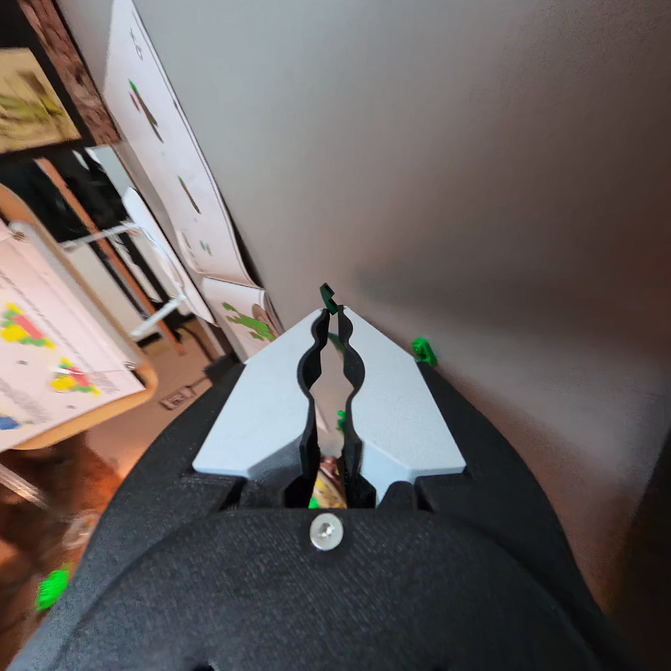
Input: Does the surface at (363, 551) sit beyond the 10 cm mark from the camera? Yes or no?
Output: No.
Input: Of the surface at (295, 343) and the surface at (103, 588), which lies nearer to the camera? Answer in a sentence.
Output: It looks like the surface at (103, 588) is nearer.
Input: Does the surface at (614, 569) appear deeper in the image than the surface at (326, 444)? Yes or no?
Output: No.
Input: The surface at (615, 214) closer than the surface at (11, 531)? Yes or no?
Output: Yes.
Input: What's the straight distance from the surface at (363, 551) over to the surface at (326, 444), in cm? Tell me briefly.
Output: 36.2 cm
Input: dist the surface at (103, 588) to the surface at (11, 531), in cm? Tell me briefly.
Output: Roughly 603.4 cm.
